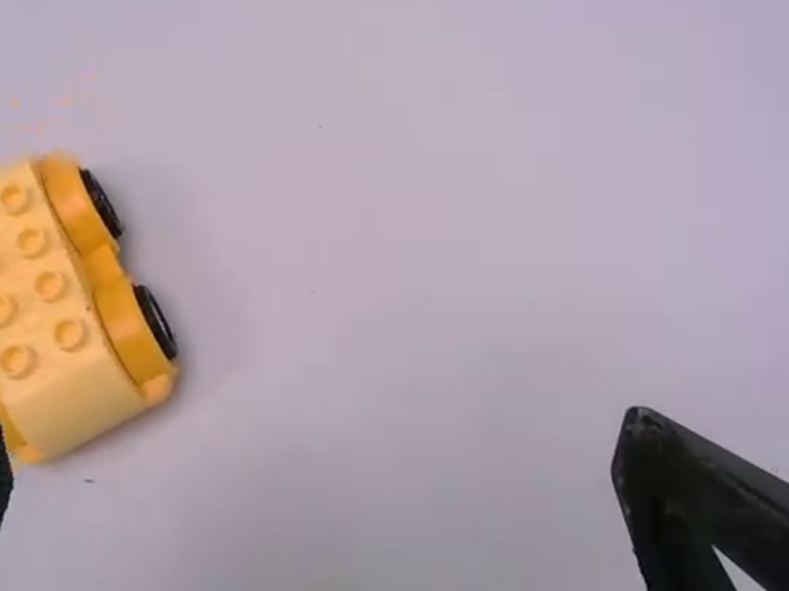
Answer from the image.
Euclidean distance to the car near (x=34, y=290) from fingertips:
11.6 cm
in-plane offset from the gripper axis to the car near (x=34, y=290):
left 7.8 cm and down 2.5 cm
